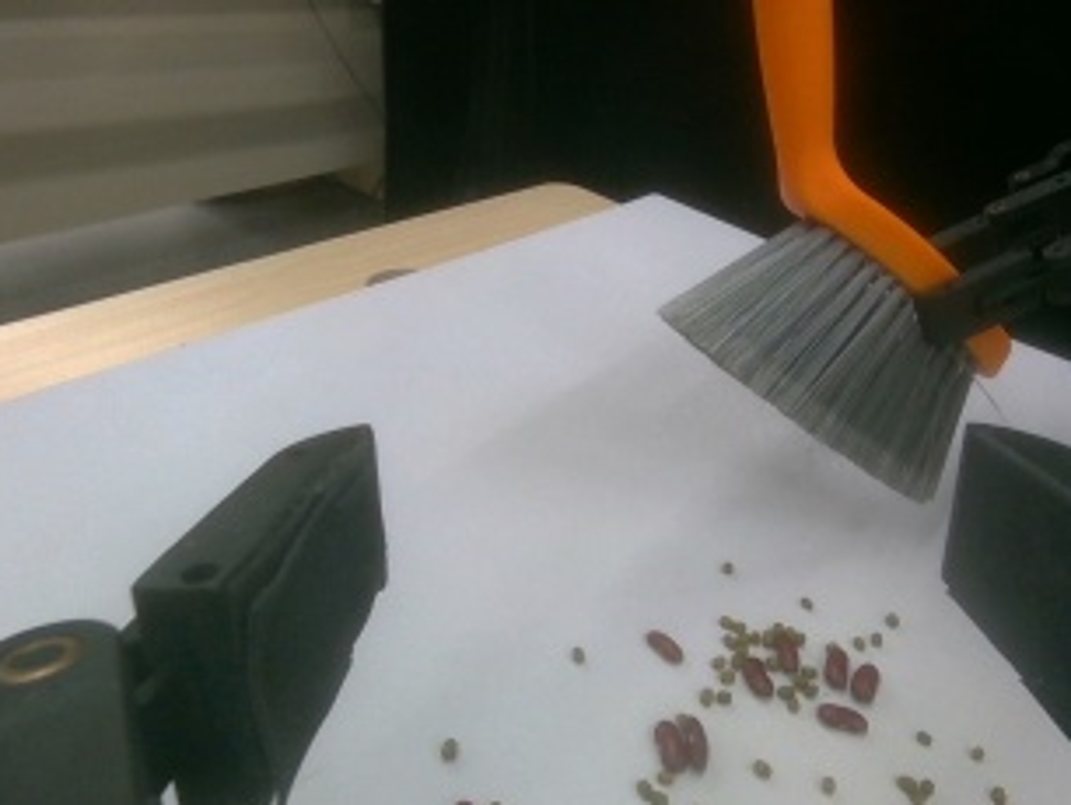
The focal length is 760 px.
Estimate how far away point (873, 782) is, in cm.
23.6
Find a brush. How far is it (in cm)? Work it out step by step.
Position in the image: (799, 316)
Endpoints: (682, 334), (899, 219)
Apparent size = sqrt((899 - 682)^2 + (334 - 219)^2) = 246 px
True size ≈ 8.5 cm
Depth = focal length * true size / apparent size = 760 * 8.5 / 246 = 26.3 cm
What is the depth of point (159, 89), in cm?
128.8
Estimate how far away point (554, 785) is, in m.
0.221
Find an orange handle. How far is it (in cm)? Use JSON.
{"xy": [824, 197], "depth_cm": 25.9}
